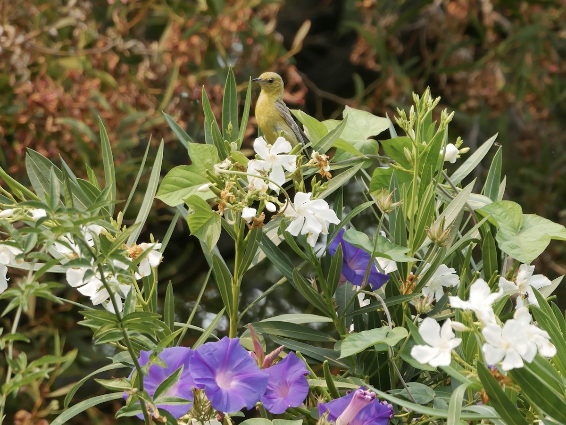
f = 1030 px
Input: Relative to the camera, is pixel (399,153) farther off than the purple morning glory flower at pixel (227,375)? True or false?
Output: true
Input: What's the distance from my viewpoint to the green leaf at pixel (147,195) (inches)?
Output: 44.3in
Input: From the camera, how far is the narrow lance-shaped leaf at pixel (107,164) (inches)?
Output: 44.0in
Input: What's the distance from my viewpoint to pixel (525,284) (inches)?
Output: 40.2in
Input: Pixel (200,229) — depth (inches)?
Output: 40.2in
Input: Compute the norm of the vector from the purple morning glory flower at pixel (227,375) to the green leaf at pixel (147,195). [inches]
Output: 10.3in
